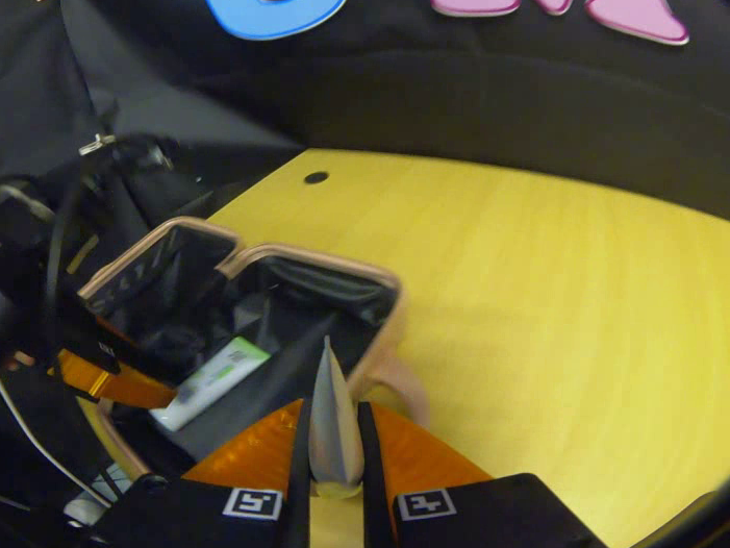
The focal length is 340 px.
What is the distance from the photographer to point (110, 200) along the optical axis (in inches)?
25.60

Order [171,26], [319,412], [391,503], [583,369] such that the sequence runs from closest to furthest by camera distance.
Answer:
[391,503] → [319,412] → [583,369] → [171,26]

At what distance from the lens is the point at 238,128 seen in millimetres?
708

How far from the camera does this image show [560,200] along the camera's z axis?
1.492 ft

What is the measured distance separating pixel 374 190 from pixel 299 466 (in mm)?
544

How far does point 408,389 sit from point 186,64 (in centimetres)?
84.7

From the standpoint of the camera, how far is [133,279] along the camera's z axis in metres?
0.444

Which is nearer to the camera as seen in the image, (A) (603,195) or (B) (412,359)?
(B) (412,359)

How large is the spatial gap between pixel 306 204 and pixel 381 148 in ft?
0.694

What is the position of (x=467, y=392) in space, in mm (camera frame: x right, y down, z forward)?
(99, 128, 290)

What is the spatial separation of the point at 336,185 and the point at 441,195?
0.682ft

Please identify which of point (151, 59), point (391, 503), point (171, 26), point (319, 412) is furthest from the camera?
point (151, 59)

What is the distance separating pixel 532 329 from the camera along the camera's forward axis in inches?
12.65

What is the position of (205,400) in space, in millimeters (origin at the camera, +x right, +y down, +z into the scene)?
(-162, 153, 296)

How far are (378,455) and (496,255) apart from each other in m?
0.367

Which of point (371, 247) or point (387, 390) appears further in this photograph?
point (371, 247)

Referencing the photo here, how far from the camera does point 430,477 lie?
78 millimetres

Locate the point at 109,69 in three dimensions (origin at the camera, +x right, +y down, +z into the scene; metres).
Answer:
(-0.602, -0.558, 0.465)

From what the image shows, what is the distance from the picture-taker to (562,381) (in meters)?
0.270

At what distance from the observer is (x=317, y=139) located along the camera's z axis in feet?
2.274

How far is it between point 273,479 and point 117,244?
0.924m

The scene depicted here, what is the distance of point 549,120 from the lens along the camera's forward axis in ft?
1.312

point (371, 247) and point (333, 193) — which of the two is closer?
point (371, 247)
